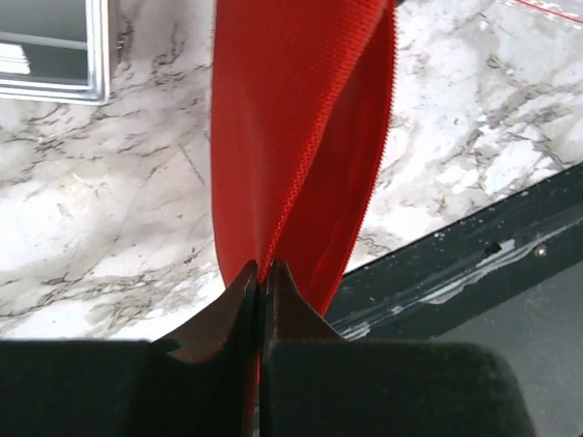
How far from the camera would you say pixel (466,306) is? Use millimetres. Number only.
410

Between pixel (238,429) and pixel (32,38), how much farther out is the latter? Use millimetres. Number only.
50

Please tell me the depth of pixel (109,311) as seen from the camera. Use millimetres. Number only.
285

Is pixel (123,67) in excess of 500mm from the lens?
no

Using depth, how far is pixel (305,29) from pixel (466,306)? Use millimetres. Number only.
381

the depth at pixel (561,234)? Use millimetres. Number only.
406

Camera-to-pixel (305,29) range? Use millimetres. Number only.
97

